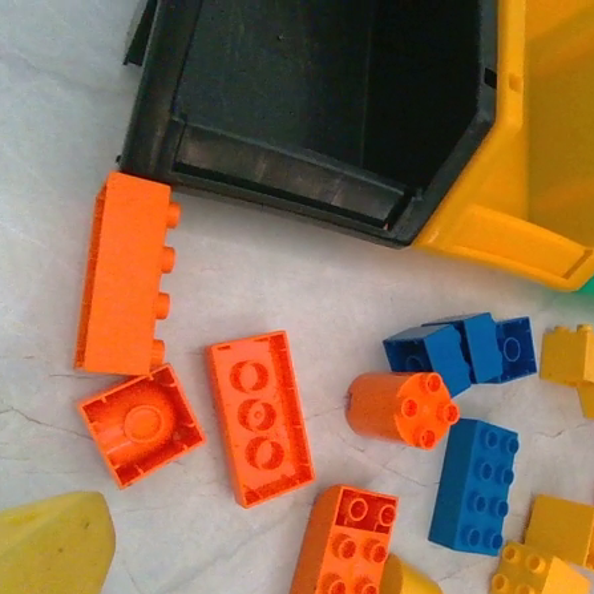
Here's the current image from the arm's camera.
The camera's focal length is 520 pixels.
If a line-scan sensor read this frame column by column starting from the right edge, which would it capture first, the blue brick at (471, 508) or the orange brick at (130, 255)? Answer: the blue brick
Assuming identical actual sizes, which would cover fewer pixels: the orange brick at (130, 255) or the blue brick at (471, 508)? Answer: the blue brick
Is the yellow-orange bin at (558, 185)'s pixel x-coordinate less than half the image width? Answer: no
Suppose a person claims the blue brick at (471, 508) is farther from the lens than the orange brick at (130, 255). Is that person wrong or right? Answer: right
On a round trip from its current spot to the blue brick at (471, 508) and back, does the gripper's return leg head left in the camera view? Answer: yes
